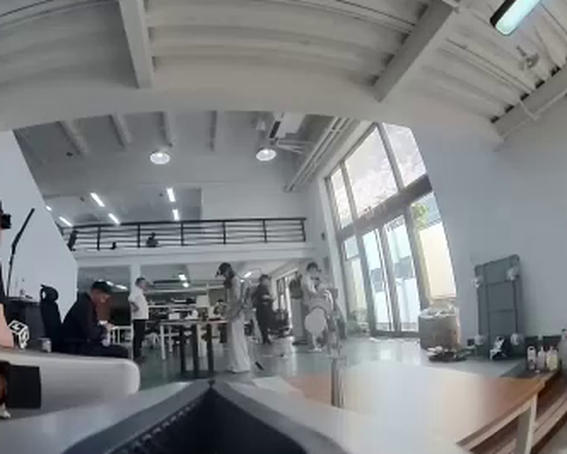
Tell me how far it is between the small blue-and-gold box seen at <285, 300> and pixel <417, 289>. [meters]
no small blue-and-gold box visible
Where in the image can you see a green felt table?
no green felt table in view
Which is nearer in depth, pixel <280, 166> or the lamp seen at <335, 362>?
the lamp seen at <335, 362>
